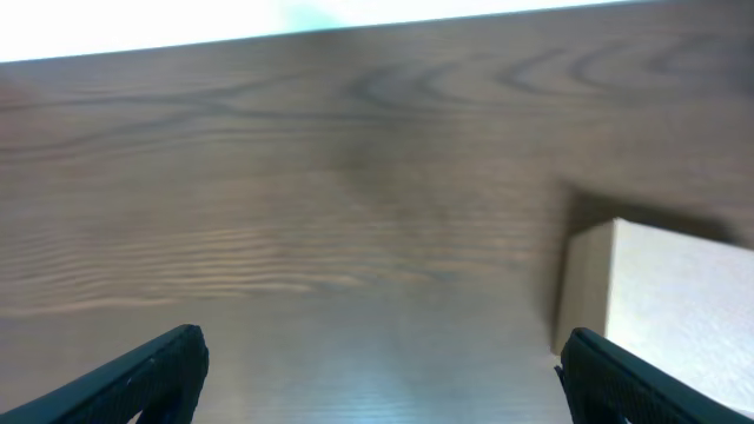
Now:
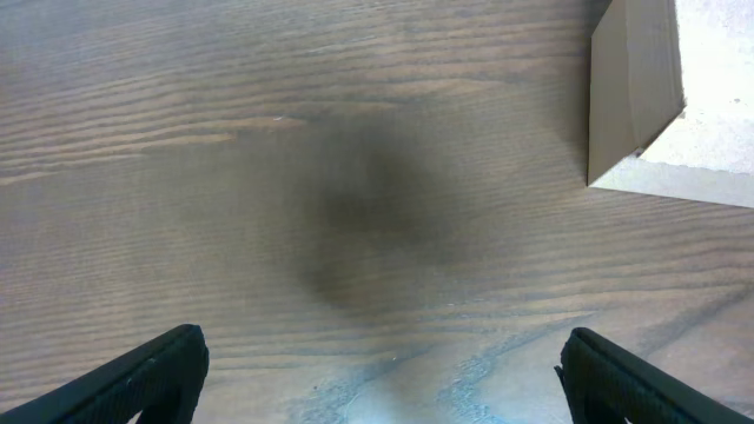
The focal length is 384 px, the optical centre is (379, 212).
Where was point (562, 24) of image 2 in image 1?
[551, 226]
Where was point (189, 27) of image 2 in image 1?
[280, 190]
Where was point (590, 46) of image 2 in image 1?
[569, 248]
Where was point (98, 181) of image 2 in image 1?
[215, 312]
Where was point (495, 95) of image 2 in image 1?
[499, 279]
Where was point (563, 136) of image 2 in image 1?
[542, 316]
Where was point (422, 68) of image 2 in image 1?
[451, 251]
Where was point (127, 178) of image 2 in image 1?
[236, 311]
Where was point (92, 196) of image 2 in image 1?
[211, 322]
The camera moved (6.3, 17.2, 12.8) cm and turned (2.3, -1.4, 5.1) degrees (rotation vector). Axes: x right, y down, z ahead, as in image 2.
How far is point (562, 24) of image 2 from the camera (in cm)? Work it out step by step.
In image 1: (551, 226)
Lens distortion: small
Without the rotation = (551, 226) rotated by (-2.3, 1.4, -5.1) degrees = (564, 226)
Disparity in y = 226 − 24 = 202 px
Pixels from centre = 226 − 212 = 14 px
Depth = (focal length × move down − pixels from centre × move ahead) ÷ disparity = (384 × 17.2 − 14 × 12.8) ÷ 202 = (6604.8 − 179.2) ÷ 202 = 6425.6 ÷ 202 = 31.8 cm
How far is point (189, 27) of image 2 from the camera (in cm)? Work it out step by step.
In image 1: (280, 190)
Lens distortion: small
Without the rotation = (280, 190) rotated by (-2.3, 1.4, -5.1) degrees = (289, 214)
Disparity in y = 214 − 27 = 187 px
Pixels from centre = 214 − 212 = 2 px
Depth = (focal length × move down − pixels from centre × move ahead) ÷ disparity = (384 × 17.2 − 2 × 12.8) ÷ 187 = (6604.8 − 25.6) ÷ 187 = 6579.2 ÷ 187 = 35.2 cm
